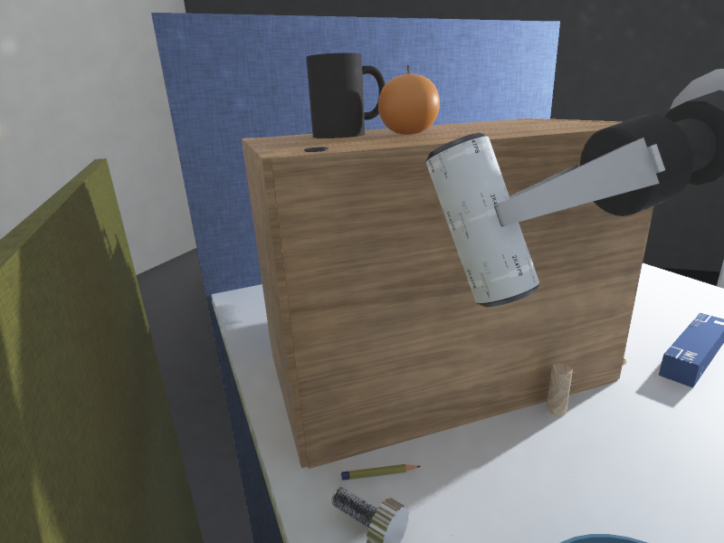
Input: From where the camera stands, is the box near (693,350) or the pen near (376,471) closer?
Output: pen
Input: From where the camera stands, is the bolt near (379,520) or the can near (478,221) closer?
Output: can
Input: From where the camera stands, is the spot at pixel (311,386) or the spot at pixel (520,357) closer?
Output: spot at pixel (311,386)
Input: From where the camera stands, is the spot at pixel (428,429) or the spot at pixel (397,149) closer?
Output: spot at pixel (397,149)
